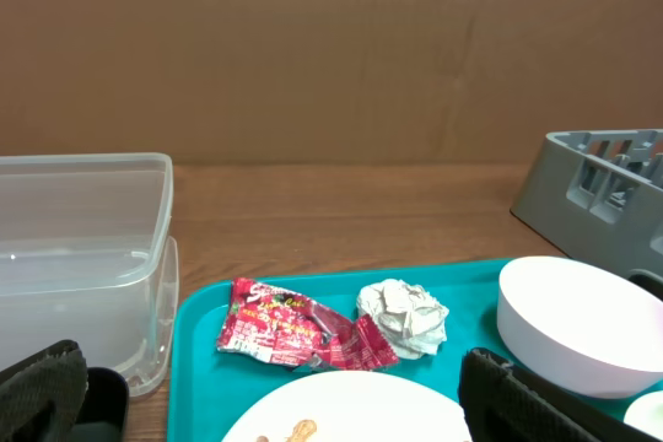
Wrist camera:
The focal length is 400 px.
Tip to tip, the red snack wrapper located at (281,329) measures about 12.5cm.
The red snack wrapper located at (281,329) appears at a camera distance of 30.3cm.
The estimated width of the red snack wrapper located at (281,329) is 5.0cm.
